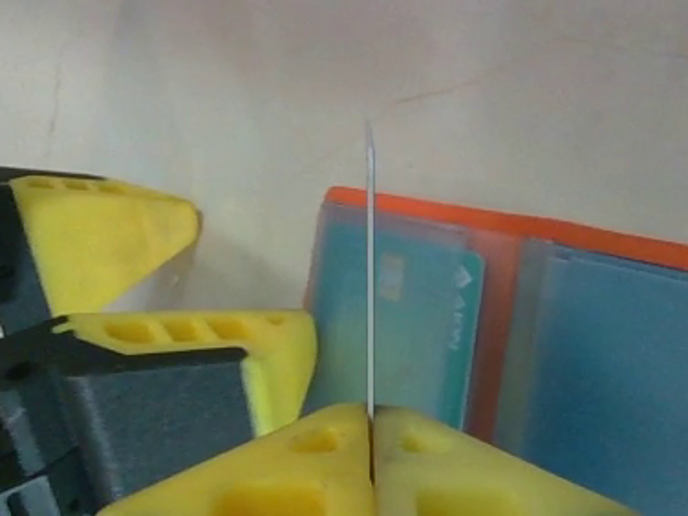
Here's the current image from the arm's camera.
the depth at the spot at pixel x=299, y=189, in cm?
22 cm.

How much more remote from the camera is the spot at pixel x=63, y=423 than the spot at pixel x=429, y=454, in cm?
7 cm.

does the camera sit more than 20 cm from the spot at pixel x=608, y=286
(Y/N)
N.

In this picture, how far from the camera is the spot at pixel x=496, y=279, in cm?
16 cm.

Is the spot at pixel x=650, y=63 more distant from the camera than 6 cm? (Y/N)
Y.

